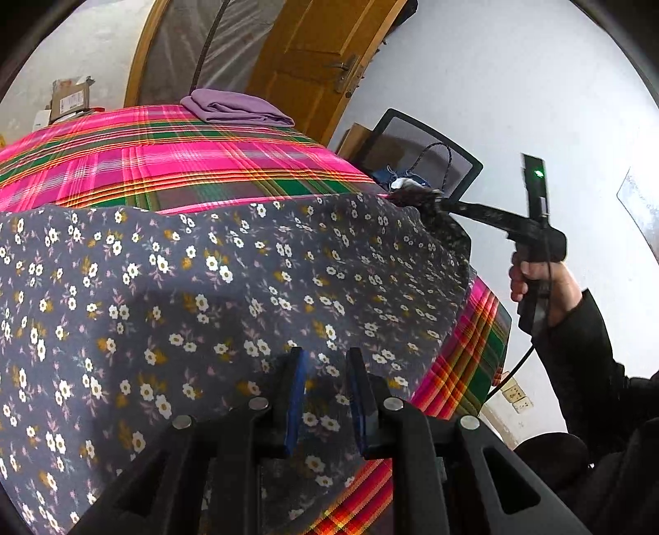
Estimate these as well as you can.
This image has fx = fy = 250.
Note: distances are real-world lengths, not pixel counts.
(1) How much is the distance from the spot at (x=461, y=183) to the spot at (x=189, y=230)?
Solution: ~0.891 m
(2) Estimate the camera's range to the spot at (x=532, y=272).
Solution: ~0.213 m
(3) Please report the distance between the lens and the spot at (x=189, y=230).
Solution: ~0.140 m
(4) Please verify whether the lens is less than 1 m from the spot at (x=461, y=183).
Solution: yes
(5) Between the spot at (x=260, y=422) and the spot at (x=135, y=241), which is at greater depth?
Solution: the spot at (x=135, y=241)
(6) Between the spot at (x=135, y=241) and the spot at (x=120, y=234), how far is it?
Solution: ~0.015 m
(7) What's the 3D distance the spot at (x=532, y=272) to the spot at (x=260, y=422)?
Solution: ~0.297 m
